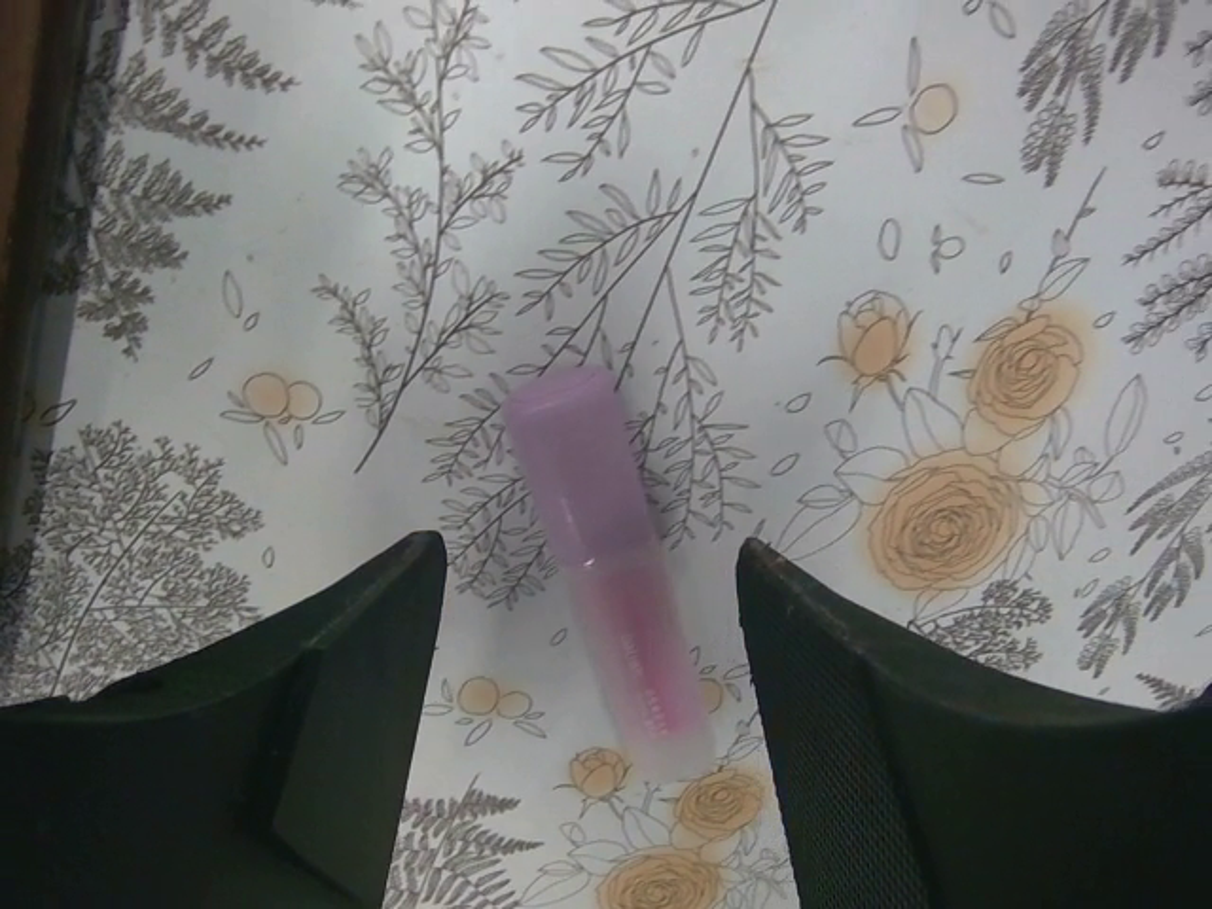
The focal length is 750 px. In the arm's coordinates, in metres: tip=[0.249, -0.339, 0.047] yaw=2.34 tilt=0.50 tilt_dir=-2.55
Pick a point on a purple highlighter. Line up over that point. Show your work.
Purple highlighter: at (565, 421)
Where the gripper would land: (580, 527)
Error right in the picture ≈ -0.003 m
Error up in the picture ≈ 0.024 m
Picture right, in the arm's axes = (cos(yaw), sin(yaw)) = (cos(2.34), sin(2.34)) = (-0.696, 0.718)
Picture up, in the arm's axes = (-sin(yaw), cos(yaw)) = (-0.718, -0.696)
Move = error right * picture right + error up * picture up = -0.003 * (-0.696, 0.718) + 0.024 * (-0.718, -0.696) = (-0.015, -0.019) m
Target = tip + move = (0.249, -0.339) + (-0.015, -0.019) = (0.234, -0.358) m
Distance to move = sqrt((-0.015)^2 + (-0.019)^2) = 0.024 m
Already lined up (within 0.02 m)? 0.024 >= 0.02, so no
